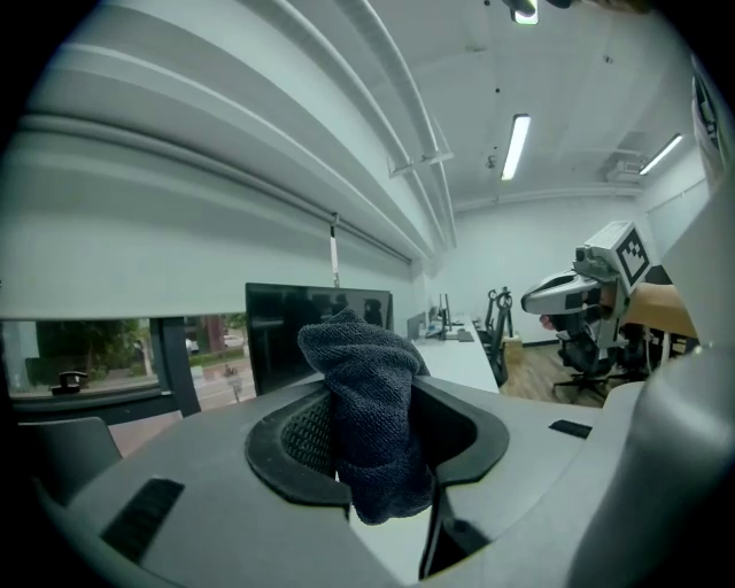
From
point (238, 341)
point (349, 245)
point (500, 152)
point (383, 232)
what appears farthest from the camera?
point (500, 152)

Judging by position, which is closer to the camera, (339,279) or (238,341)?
(238,341)

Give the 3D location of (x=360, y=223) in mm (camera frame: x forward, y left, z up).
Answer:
(1323, 92, 562)

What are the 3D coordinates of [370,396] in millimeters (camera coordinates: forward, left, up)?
(77, 1, -50)

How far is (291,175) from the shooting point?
68.9cm

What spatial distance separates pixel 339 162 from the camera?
870mm

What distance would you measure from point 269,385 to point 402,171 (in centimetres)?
128.6

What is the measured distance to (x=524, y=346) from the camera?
2546 mm

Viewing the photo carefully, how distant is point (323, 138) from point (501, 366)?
213.5 cm

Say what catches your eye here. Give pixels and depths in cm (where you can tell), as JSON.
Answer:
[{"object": "cloth", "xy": [373, 426]}, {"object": "monitor", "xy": [281, 334], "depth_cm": 30.6}]

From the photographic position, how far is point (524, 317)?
101.27 inches

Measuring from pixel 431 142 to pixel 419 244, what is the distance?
175.4 centimetres

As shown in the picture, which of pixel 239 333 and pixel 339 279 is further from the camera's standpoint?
pixel 339 279

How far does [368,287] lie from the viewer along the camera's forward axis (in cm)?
147.4

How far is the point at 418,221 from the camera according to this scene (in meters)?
2.143

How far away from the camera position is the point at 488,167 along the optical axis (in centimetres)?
189.3

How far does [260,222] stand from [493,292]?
314.1 cm

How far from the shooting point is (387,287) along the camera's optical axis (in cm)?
182.5
